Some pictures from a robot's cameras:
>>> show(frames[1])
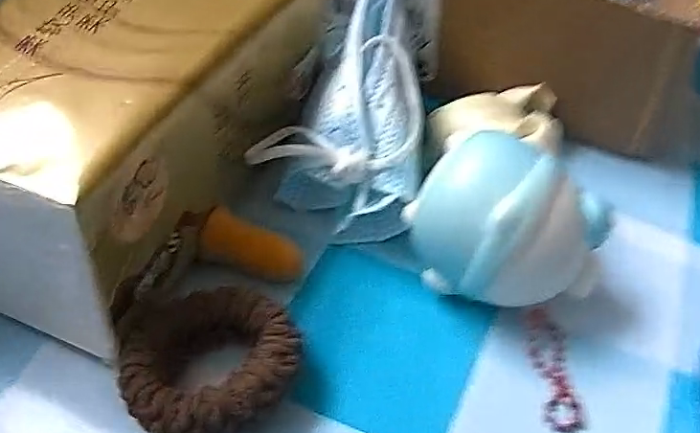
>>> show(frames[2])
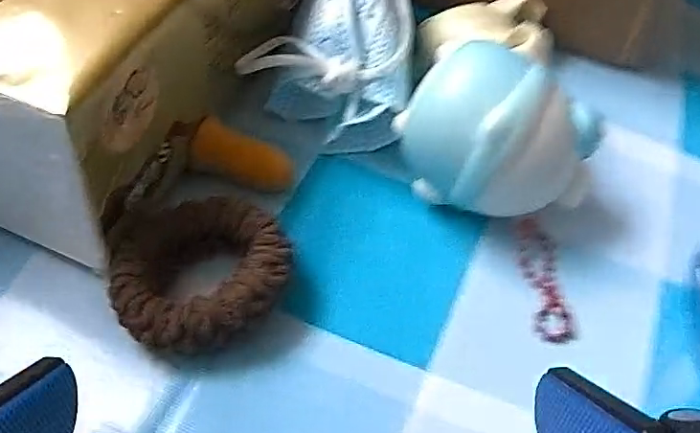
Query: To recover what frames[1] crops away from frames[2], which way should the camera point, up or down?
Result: down
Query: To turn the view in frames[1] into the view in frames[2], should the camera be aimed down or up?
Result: down
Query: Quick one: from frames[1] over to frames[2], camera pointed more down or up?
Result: down
